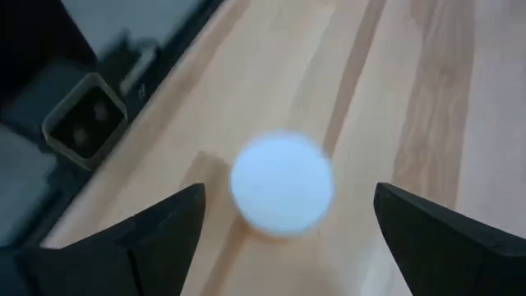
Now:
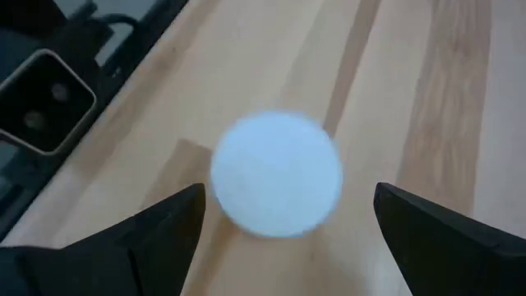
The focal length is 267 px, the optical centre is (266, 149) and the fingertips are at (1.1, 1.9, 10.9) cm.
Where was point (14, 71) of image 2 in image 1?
[68, 95]
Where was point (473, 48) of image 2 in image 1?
[459, 73]
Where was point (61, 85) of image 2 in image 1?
[101, 106]
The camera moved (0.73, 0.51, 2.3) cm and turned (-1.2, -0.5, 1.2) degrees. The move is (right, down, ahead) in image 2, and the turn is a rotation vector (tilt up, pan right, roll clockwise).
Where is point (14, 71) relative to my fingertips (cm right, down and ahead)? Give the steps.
Match in image 1: (68, 95)
Lens distortion: small
With the camera's turn undone = (68, 95) rotated by (1.2, 0.5, -1.2) degrees = (70, 94)
Shift in x = 70 − 14 = 56 px
Pixels from centre = 70 − 266 = -196 px
Depth = (focal length × move right − pixels from centre × move ahead) / shift = (267 × 0.73 − (-196) × 2.3) / 56 = (194.91 − (-450.8)) / 56 = 645.71 / 56 = 11.5 cm
Right of the camera ≈ -11.0 cm
Down from the camera ≈ -3.4 cm
Offset = (right, down, depth) − fingertips = (-11.0, -3.4, 11.5) − (1.1, 1.9, 10.9) = (-12.1, -5.3, 0.6) cm
Between the fingers? no
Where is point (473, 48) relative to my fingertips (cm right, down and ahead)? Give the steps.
Match in image 1: (459, 73)
Lens distortion: small, but the parallax is too slight for a reliable depth
Depth by eye ≈ 20.4 cm
Right of the camera ≈ 16.1 cm
Down from the camera ≈ -7.9 cm
Offset = (right, down, depth) − fingertips = (16.1, -7.9, 20.4) − (1.1, 1.9, 10.9) = (15.0, -9.8, 9.5) cm
Between the fingers? no
